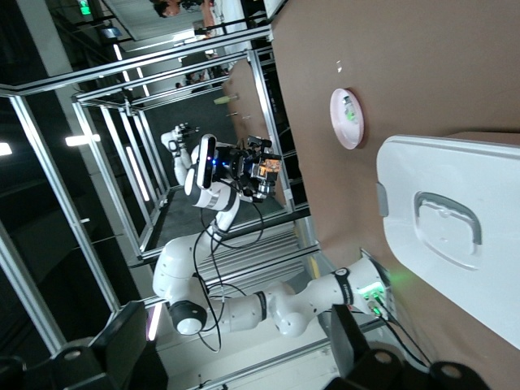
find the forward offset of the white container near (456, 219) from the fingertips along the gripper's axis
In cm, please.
23.8
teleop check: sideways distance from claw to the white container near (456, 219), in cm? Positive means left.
-26.3
